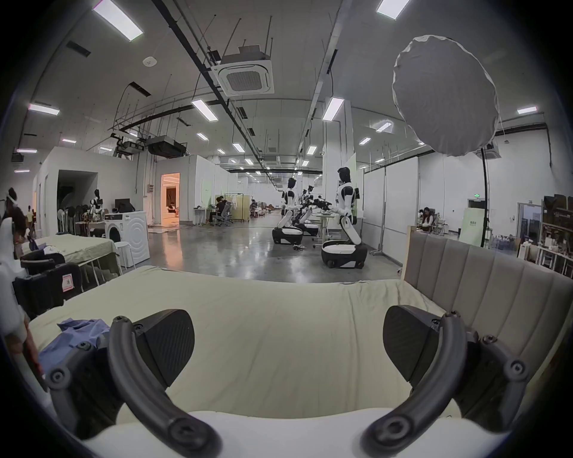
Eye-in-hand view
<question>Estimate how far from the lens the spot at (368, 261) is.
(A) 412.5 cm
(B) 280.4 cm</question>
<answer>(B) 280.4 cm</answer>
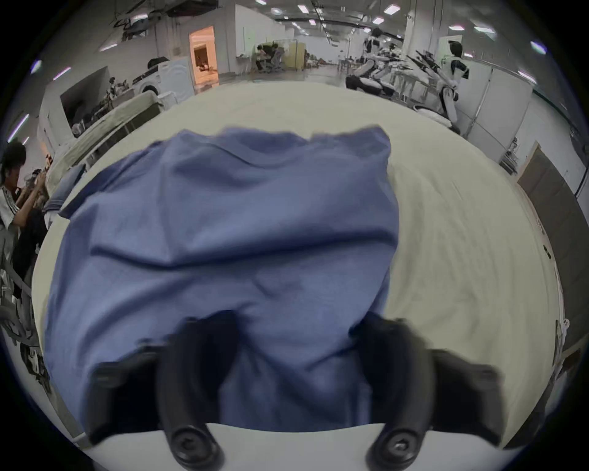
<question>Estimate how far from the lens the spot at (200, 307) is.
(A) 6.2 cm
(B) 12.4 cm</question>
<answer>(B) 12.4 cm</answer>
